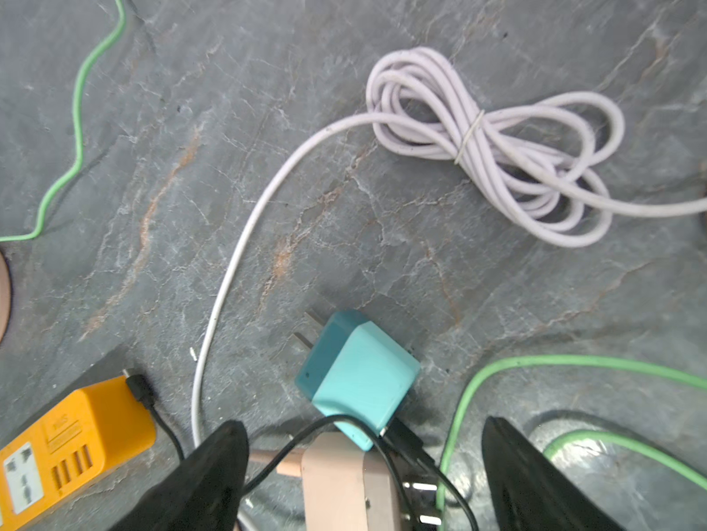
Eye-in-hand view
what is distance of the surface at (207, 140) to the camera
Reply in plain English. I'd estimate 19.7cm.
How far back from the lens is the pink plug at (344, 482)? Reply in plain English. 13.4cm.
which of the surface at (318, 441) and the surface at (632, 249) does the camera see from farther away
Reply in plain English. The surface at (318, 441).
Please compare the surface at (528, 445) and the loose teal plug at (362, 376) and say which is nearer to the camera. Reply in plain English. The surface at (528, 445) is the nearer one.
